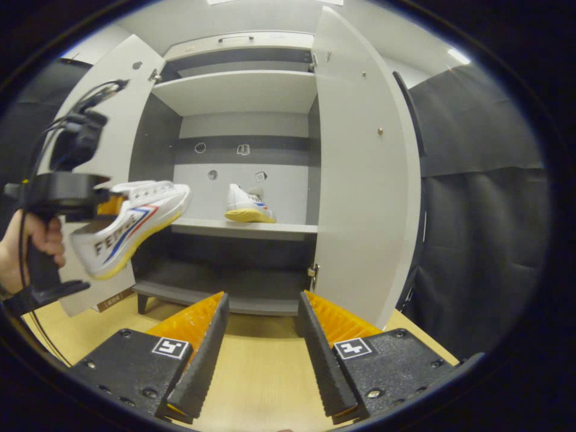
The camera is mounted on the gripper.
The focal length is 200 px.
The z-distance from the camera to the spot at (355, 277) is 21 centimeters.
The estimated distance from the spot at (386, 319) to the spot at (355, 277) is 7 centimeters.
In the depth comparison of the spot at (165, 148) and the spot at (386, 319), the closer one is the spot at (386, 319).
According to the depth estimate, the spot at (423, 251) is 92 centimeters from the camera.
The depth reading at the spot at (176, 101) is 45 centimeters.
